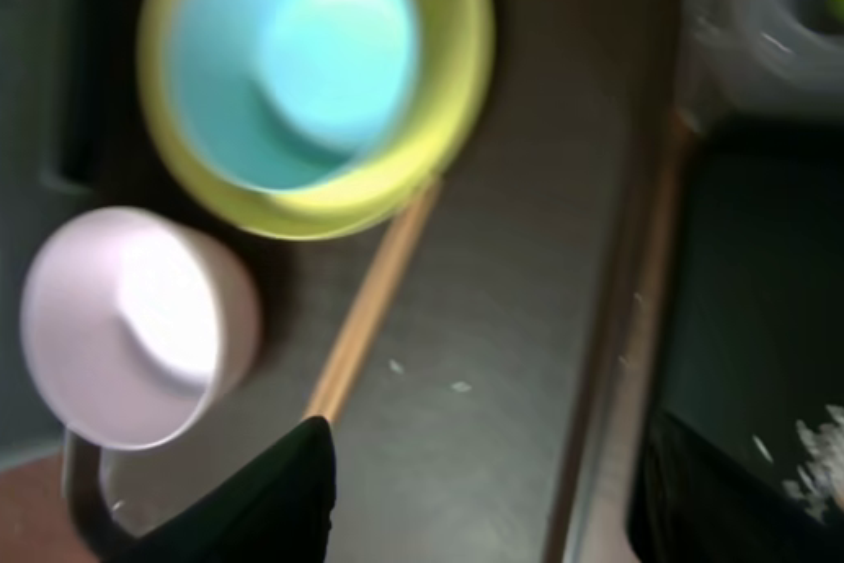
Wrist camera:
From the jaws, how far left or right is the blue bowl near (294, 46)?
Left: 9.8 centimetres.
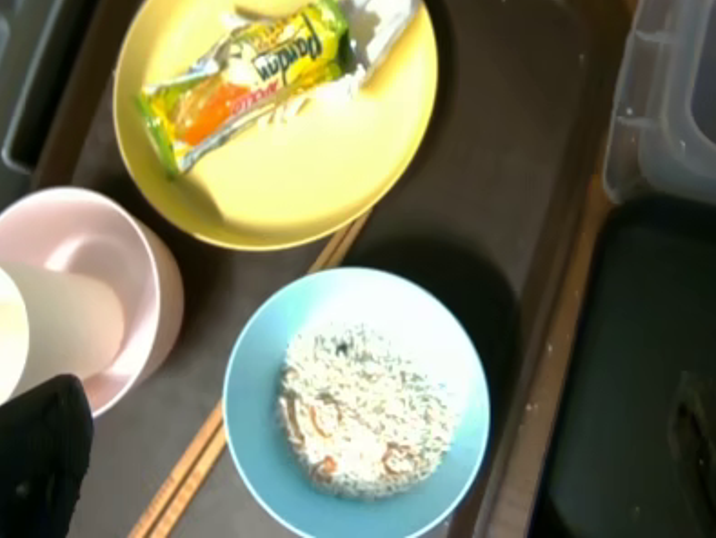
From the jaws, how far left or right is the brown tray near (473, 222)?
Right: 5.3 centimetres.
